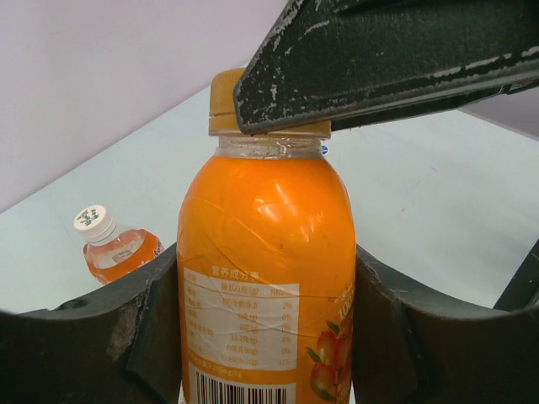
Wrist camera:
the white cap grasp width ... 2.7 centimetres
d(the bottle @ 266,244, the white cap @ 94,222) ... 24.1 centimetres
lens-to-white cap distance ... 27.6 centimetres
